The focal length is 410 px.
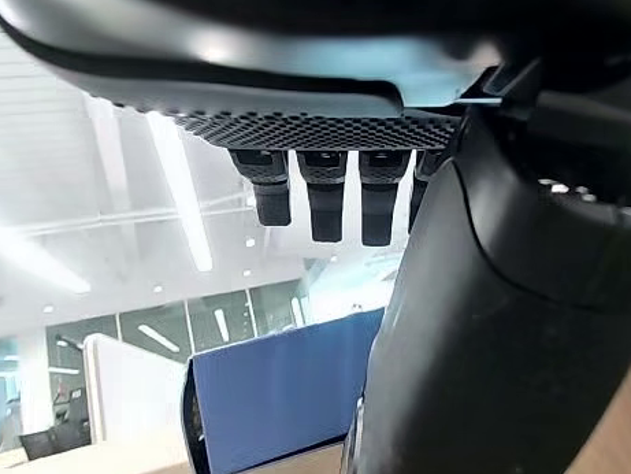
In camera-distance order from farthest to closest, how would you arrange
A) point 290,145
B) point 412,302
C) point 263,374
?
point 263,374, point 290,145, point 412,302

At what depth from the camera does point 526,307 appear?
0.212 feet

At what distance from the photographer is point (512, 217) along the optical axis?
0.199ft

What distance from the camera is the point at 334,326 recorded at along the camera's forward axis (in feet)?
0.551

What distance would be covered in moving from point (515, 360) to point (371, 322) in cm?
10.3

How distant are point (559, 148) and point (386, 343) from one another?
0.051m

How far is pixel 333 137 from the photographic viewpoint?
0.093 meters

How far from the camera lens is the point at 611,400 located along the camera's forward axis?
0.067 m

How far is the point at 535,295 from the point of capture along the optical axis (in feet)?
0.207

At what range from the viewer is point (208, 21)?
0.055m

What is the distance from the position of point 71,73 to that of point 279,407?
12.7 centimetres

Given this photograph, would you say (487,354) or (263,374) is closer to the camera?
(487,354)

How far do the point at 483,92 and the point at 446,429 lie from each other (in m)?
0.060

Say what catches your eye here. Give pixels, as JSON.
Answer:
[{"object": "folder", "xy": [273, 404]}]

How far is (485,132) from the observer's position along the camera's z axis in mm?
63

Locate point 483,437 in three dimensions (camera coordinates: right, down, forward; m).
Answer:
(0.030, 0.036, 0.074)

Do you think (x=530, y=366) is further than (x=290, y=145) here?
No

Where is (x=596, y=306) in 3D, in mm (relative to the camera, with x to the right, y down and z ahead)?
(43, 11, 60)
